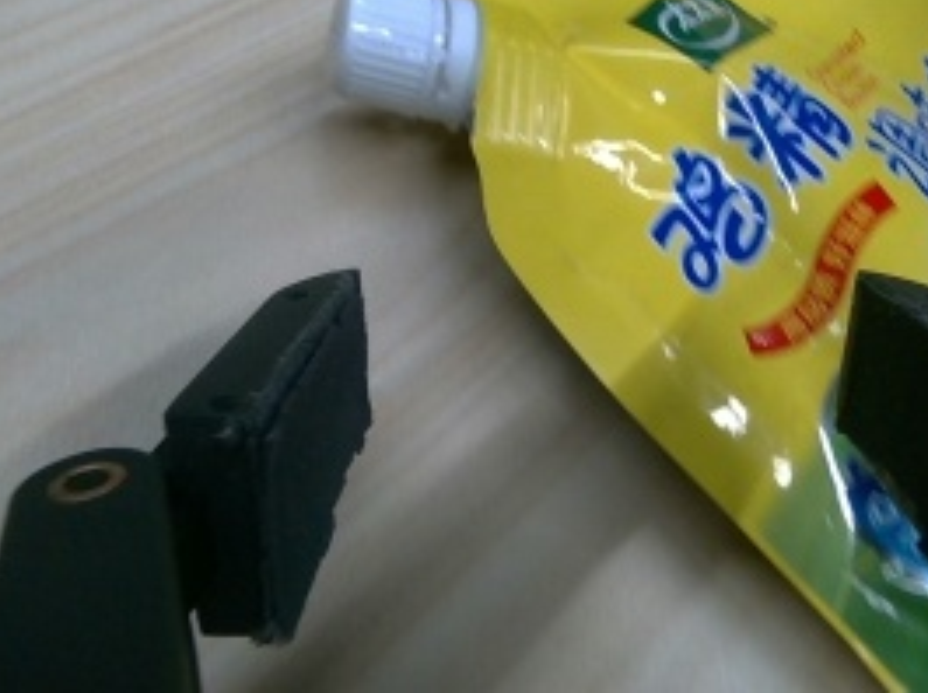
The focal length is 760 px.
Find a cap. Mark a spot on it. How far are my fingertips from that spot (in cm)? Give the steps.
Where the fingertips would meet: at (604, 323), depth: about 11.4 cm
Cap: at (407, 29), depth: about 12.8 cm
Ahead = object depth - fingertip depth = 12.8 - 11.4 = 1.4 cm
Right of the fingertips: about -3.2 cm
Down from the fingertips: about -4.8 cm
Distance = sqrt(ahead^2 + right^2 + down^2) = sqrt(1.4^2 + (-3.2)^2 + (-4.8)^2) = 5.9 cm
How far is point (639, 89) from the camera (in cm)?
13.7
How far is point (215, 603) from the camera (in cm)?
6.8
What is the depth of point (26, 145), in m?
0.124
